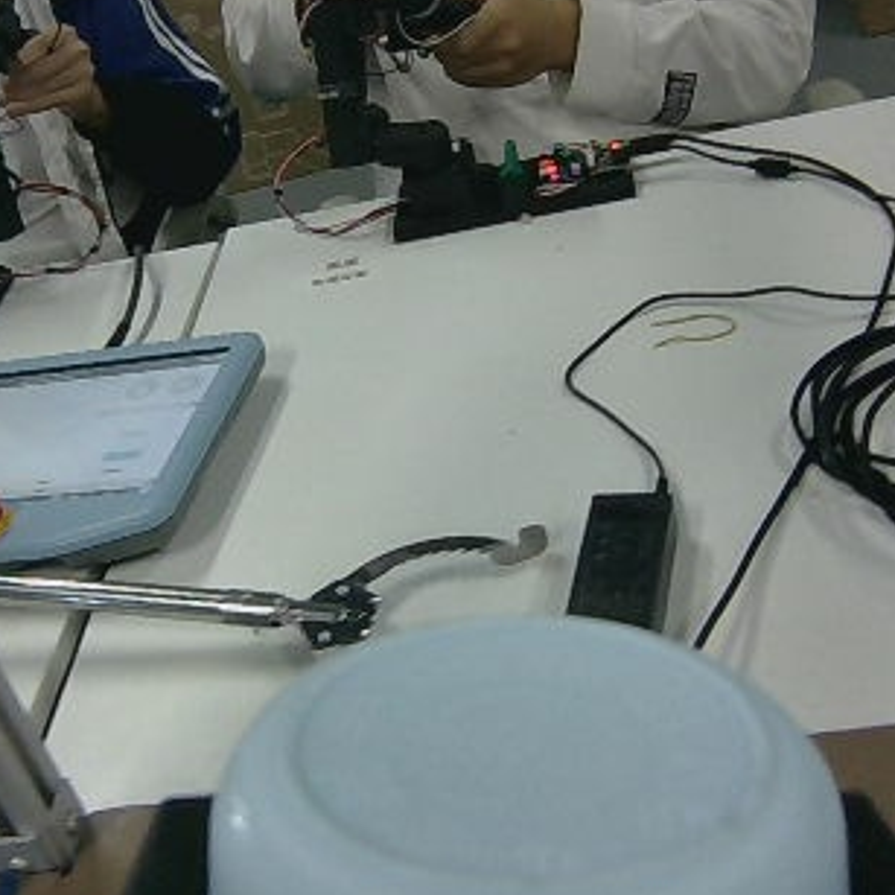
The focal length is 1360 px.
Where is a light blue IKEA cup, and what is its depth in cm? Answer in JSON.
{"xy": [511, 846], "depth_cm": 11.2}
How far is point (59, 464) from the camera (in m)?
0.892
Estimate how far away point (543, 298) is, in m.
0.979
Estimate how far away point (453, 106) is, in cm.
131.3
